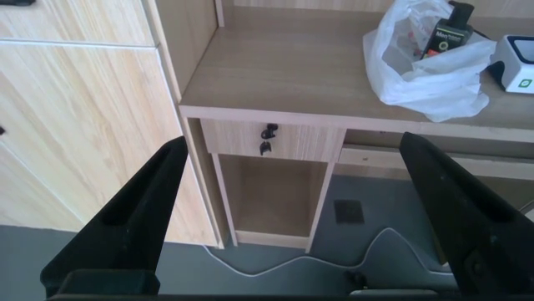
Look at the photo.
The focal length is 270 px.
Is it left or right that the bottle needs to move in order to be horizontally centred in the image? left
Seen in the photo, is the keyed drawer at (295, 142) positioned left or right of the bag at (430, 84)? left
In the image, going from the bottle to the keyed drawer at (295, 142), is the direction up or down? down
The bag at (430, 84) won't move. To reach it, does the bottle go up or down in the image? down
